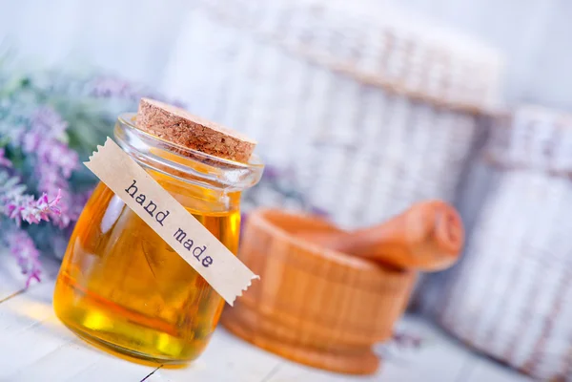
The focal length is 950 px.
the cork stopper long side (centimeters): 4.4
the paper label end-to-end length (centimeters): 7.3
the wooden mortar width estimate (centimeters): 7.8
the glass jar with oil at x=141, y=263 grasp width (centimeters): 6.0
